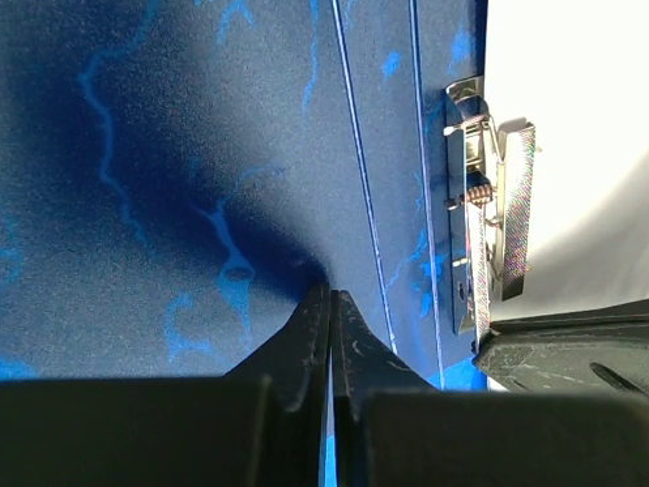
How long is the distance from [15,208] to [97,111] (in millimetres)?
27

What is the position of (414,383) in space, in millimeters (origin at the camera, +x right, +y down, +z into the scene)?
(14, 22, 81)

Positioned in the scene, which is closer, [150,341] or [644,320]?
[150,341]

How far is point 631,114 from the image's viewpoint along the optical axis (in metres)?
0.159

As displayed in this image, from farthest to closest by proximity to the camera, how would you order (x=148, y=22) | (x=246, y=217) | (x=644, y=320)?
(x=644, y=320) > (x=246, y=217) > (x=148, y=22)

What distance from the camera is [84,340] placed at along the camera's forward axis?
12.8 cm

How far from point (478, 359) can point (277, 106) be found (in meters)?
0.114

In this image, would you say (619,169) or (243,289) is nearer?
(243,289)

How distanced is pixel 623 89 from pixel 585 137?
0.058 ft

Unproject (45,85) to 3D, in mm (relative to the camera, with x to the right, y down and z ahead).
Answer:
(-52, -30, 95)

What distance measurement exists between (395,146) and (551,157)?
57mm

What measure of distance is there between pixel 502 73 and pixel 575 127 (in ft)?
0.121

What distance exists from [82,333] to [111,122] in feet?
0.180

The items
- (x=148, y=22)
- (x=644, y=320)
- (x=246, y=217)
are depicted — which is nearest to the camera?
(x=148, y=22)

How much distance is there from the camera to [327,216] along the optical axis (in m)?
0.138

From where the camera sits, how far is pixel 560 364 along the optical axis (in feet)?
0.550

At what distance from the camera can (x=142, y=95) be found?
103 millimetres

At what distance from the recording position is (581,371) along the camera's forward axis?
0.548 ft

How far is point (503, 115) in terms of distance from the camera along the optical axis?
0.141 m

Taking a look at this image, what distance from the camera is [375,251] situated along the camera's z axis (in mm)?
152

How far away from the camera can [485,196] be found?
14.8 centimetres

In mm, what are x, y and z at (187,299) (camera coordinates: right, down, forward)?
(-36, 15, 134)

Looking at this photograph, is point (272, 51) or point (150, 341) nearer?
point (272, 51)
